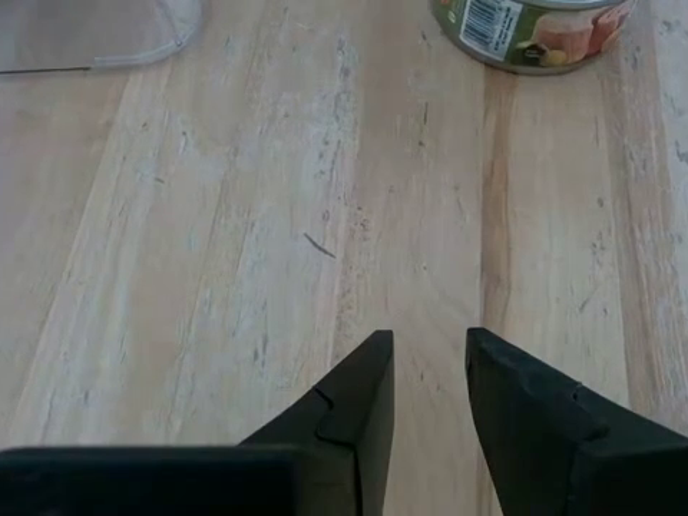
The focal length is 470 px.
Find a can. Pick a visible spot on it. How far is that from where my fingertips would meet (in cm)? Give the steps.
Where the fingertips would meet: pixel (428, 344), depth ~ 11.0 cm
Can: pixel (529, 36), depth ~ 16.8 cm
Ahead = object depth - fingertip depth = 16.8 - 11.0 = 5.8 cm
Right of the fingertips ~ 4.3 cm
Down from the fingertips ~ -10.2 cm
Straight-line distance = sqrt(ahead**2 + right**2 + down**2) = sqrt(5.8**2 + 4.3**2 + (-10.2)**2) = 12.5 cm
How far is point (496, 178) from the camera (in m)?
0.168
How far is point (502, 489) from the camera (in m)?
0.084
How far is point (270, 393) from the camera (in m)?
0.140
